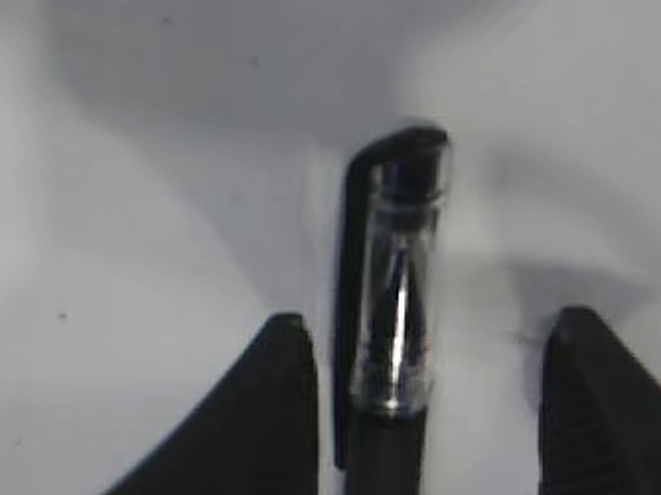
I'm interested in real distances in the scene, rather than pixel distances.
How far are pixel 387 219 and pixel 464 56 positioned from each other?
0.021m

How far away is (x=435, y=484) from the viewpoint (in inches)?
5.42

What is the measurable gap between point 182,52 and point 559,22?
48 mm

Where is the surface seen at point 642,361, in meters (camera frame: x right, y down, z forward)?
(0.038, 0.014, 0.118)

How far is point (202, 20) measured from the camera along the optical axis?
0.399 ft

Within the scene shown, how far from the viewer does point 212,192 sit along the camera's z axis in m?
0.131

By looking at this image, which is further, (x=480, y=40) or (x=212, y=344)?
(x=212, y=344)

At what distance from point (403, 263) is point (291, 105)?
2.5 centimetres

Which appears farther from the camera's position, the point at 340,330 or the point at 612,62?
the point at 340,330

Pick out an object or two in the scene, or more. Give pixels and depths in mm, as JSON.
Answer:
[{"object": "pen", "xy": [383, 373], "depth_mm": 123}]

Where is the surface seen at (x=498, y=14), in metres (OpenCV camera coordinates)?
(0.019, -0.026, 0.107)

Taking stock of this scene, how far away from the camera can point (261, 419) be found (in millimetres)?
93

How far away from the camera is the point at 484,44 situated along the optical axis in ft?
0.358

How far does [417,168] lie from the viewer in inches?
4.40

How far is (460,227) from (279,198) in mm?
25

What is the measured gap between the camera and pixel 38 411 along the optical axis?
160 mm

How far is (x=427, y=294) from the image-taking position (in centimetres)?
12.1
